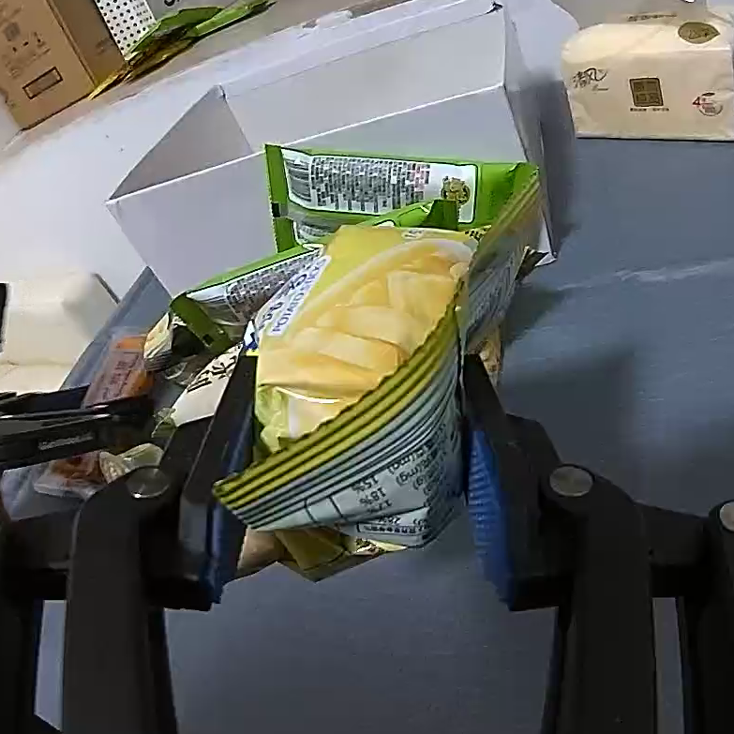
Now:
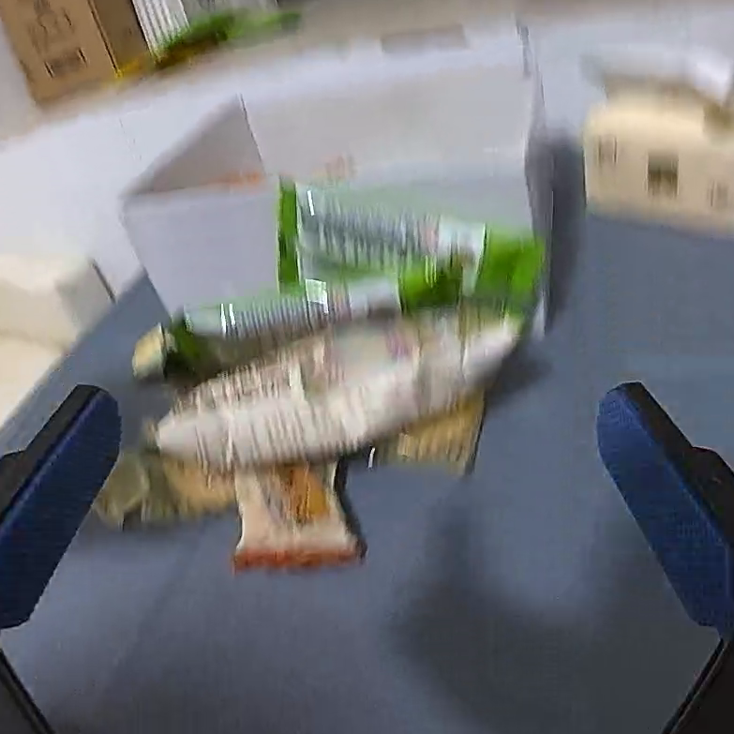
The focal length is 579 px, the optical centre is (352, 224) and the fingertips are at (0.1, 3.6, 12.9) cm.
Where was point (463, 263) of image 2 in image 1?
[458, 195]
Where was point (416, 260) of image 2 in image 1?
[410, 202]
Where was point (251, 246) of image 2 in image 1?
[244, 217]
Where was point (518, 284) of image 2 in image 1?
[517, 207]
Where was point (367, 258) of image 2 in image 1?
[361, 206]
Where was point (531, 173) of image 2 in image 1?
[515, 107]
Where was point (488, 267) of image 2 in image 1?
[484, 195]
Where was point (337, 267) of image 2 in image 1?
[333, 219]
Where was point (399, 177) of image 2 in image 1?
[384, 131]
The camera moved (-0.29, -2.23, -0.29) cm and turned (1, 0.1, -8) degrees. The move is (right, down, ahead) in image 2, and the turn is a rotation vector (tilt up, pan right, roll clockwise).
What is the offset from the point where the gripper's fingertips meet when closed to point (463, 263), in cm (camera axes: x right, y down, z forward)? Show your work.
Same point in image 1: (458, 195)
Lens distortion: small
Without the rotation = (458, 195) rotated by (-1, -0.1, 8) degrees = (459, 220)
Disparity in y = 220 − 263 = -43 px
Pixels from centre = 220 − 224 = -4 px
Depth = (focal length × move down − pixels from centre × move ahead) ÷ disparity = (579 × (-2.23) − (-4) × (-0.29)) ÷ (-43) = (-1291.17 − 1.16) ÷ (-43) = -1292.33 ÷ (-43) = 30.1 cm
Right of the camera = (x − centre x) × depth ÷ focal length = (463 − 352) × 30.1 ÷ 579 = 5.8 cm
Down from the camera = (y − centre y) × depth ÷ focal length = (263 − 224) × 30.1 ÷ 579 = 2.0 cm
From the fingertips = (right, down, depth) − fingertips = (5.8, 2.0, 30.1) − (0.1, 3.6, 12.9) = (5.7, -1.6, 17.2) cm
Would the fingertips close on that exact spot? no
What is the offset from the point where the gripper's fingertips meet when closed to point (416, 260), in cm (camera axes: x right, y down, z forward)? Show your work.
Same point in image 1: (410, 202)
Lens distortion: small
Without the rotation = (410, 202) rotated by (-1, -0.1, 8) degrees = (411, 220)
Disparity in y = 220 − 260 = -40 px
Pixels from centre = 220 − 224 = -4 px
Depth = (focal length × move down − pixels from centre × move ahead) ÷ disparity = (579 × (-2.23) − (-4) × (-0.29)) ÷ (-40) = (-1291.17 − 1.16) ÷ (-40) = -1292.33 ÷ (-40) = 32.3 cm
Right of the camera = (x − centre x) × depth ÷ focal length = (416 − 352) × 32.3 ÷ 579 = 3.6 cm
Down from the camera = (y − centre y) × depth ÷ focal length = (260 − 224) × 32.3 ÷ 579 = 2.0 cm
From the fingertips = (right, down, depth) − fingertips = (3.6, 2.0, 32.3) − (0.1, 3.6, 12.9) = (3.5, -1.6, 19.4) cm
Would the fingertips close on that exact spot? no
